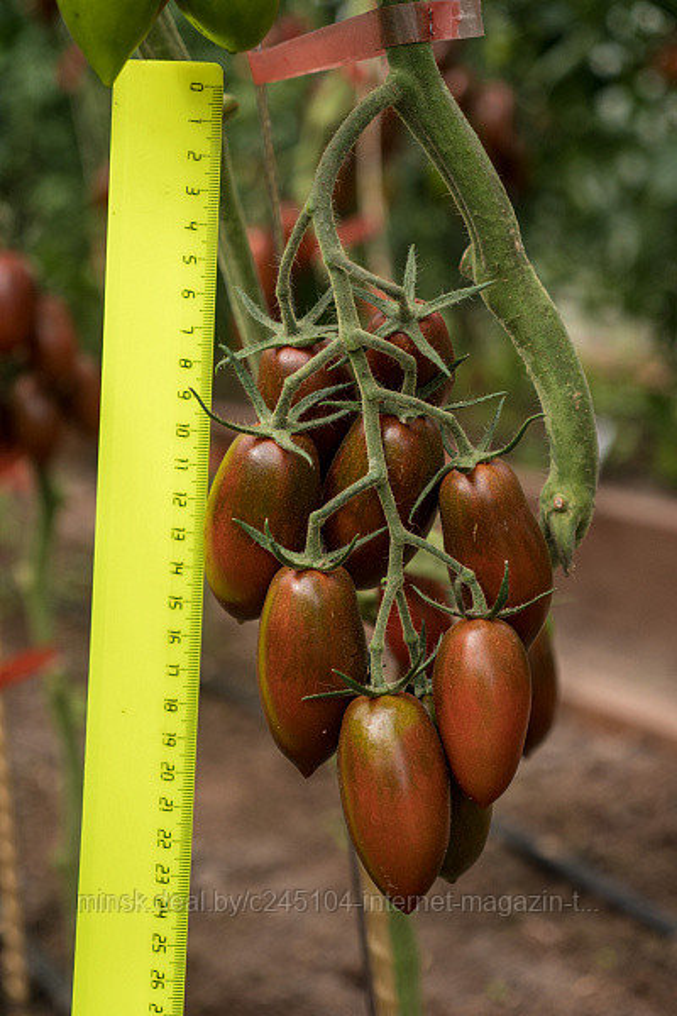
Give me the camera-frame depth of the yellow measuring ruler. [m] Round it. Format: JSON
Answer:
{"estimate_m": 0.51}
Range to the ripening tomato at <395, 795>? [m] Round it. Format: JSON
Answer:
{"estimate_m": 0.46}
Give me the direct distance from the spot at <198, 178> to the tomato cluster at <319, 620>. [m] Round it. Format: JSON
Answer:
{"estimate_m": 0.14}
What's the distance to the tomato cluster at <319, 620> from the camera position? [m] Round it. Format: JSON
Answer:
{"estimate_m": 0.46}
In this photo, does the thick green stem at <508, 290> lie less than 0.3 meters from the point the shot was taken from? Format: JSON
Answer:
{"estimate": false}
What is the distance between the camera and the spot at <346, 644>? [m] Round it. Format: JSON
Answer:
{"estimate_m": 0.47}
